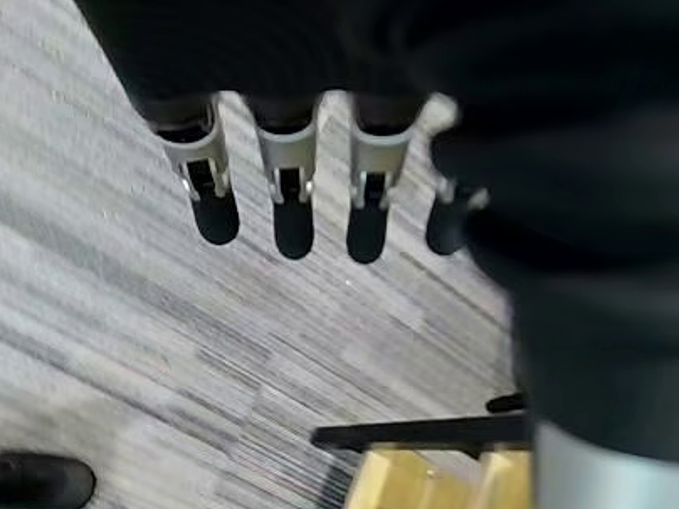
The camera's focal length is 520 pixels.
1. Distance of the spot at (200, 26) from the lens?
7.6 centimeters
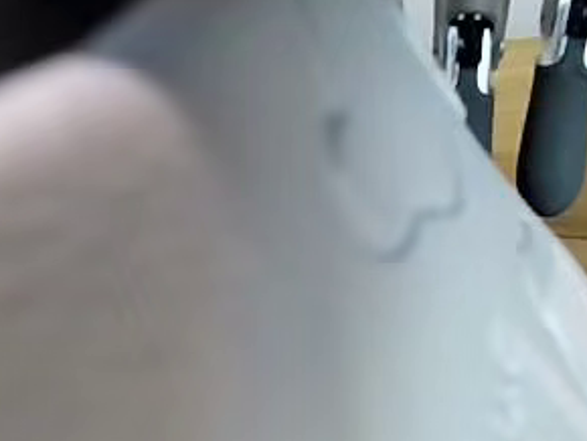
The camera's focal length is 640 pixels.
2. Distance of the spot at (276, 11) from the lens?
8.2 centimeters
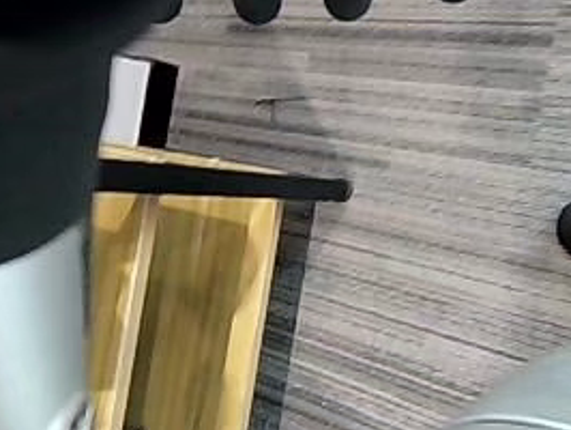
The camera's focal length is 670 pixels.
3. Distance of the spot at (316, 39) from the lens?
78.3 centimeters
